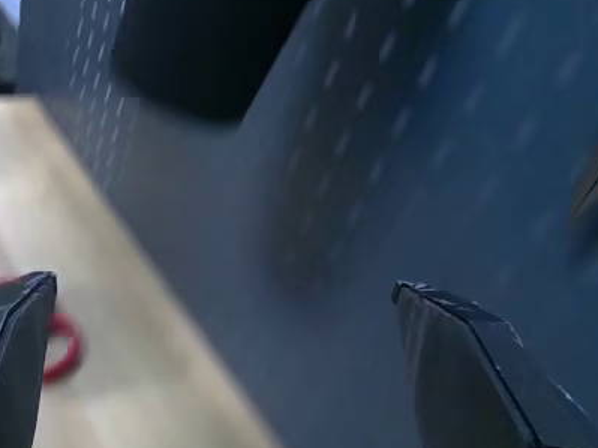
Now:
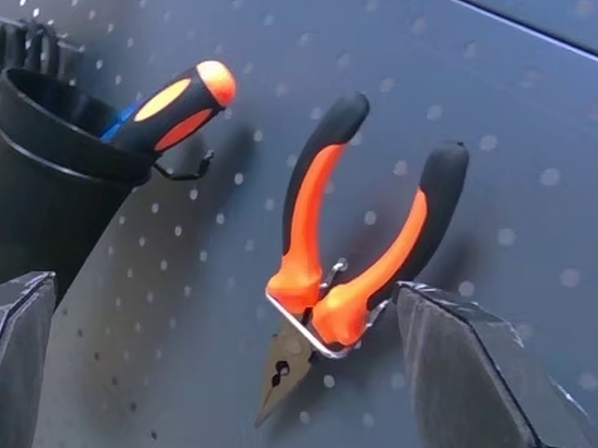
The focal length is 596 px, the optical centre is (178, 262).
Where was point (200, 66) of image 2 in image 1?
out of view
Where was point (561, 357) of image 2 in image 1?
out of view
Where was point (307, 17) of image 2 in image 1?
out of view
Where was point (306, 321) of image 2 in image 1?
out of view
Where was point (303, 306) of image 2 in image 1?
out of view
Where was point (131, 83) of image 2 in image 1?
out of view
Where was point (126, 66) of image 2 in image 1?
out of view
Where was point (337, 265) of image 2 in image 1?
out of view
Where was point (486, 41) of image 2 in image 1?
out of view
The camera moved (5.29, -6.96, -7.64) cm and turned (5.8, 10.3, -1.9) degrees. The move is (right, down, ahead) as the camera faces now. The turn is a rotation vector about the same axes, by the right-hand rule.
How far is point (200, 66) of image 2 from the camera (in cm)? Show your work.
Match in image 1: out of view, so can't triangulate
Estimated depth ≈ 27.0 cm
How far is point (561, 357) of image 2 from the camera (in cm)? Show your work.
Match in image 1: out of view, so can't triangulate
Estimated depth ≈ 20.2 cm
